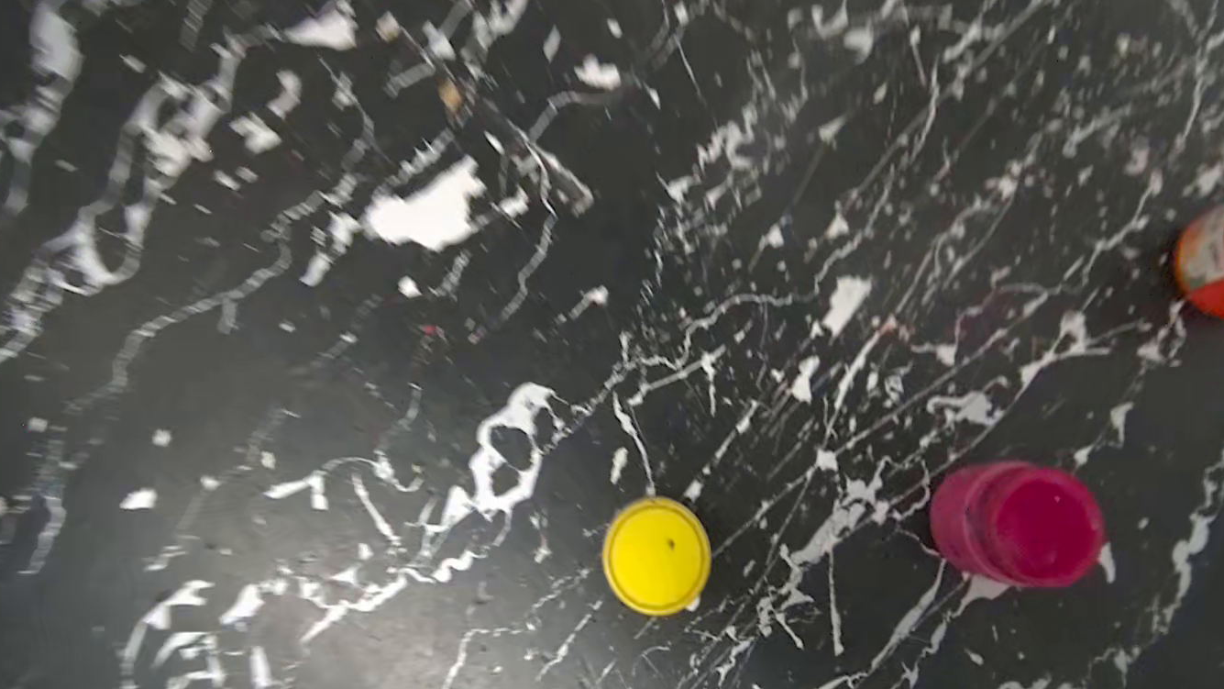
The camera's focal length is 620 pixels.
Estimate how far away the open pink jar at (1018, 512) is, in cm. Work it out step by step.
Actual size ~ 3.2 cm
Endpoints: (1002, 582), (1031, 462)
Size in the image = sqrt((1031 - 1002)**2 + (582 - 462)**2) = 123 px
Distance = focal length * actual size / size in the image = 620 * 3.2 / 123 = 16.1 cm
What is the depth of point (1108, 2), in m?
0.216
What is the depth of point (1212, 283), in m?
0.194
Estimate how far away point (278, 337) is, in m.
0.212
